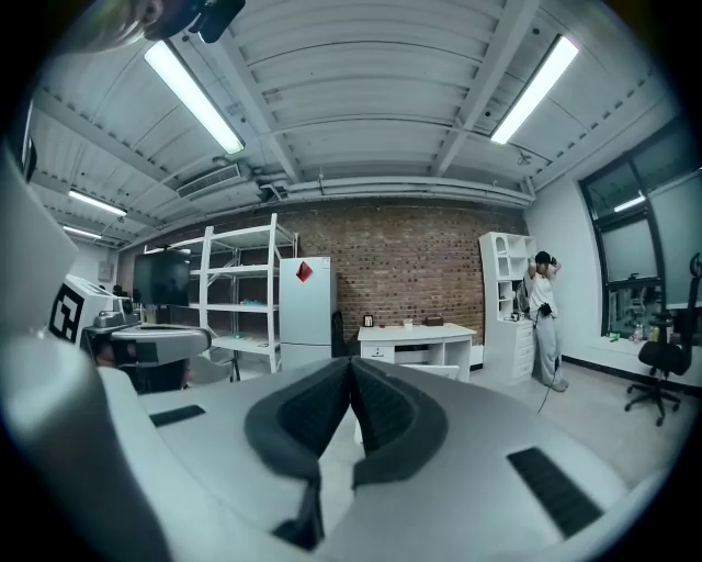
From the camera, how far is the spot at pixel <271, 210> (metres)? Just the number.
2.29
Find the distance between the spot at pixel <450, 154> and the camera. Measure in metres. Just the number.
1.42
What's the z-distance of the spot at pixel <249, 319> from the camera (metres)? Just the number.
2.13
Quick one: depth of the spot at pixel <267, 288> (metres)? Just the number.
2.15
between the spot at pixel <210, 221> and the spot at pixel <203, 270> which is further from camera
spot at pixel <210, 221>
Estimate the camera's range to the spot at pixel <408, 195>. Measure in metres. Just the number.
2.15
